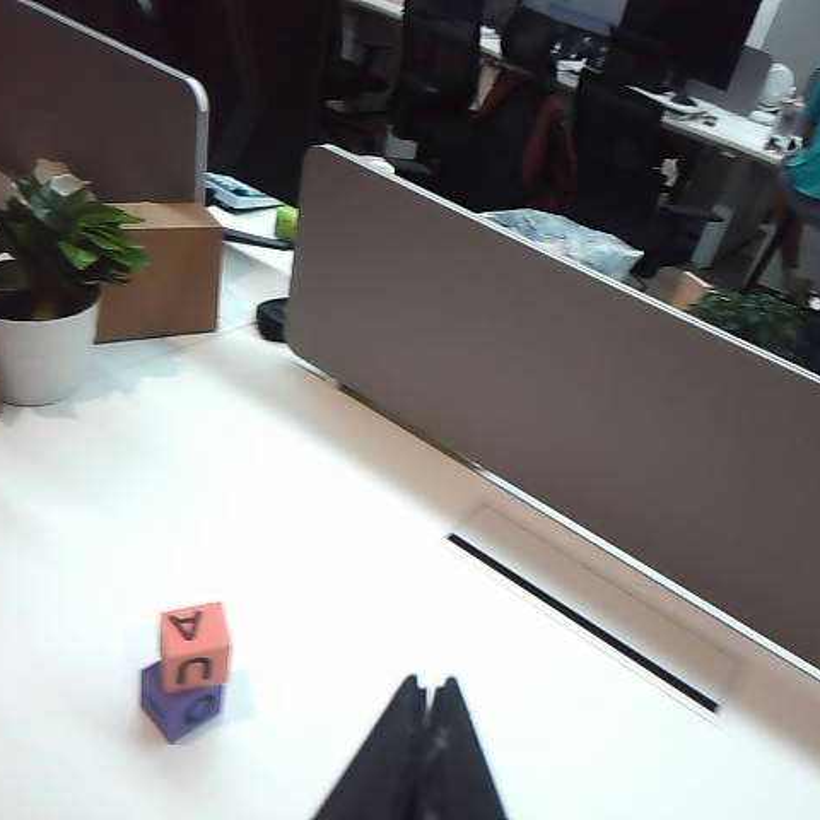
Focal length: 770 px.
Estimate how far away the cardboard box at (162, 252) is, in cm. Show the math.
True span ≈ 18.9 cm
Edge pixels: (157, 335), (165, 204)
Apparent span = √((165 − 157)² + (335 − 204)²) = 131 px
Distance = focal length × true span ÷ apparent span = 770 × 18.9 ÷ 131 = 111.1 cm
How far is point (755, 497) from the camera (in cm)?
85.6
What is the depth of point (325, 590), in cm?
84.8
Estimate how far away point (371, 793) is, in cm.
7.7
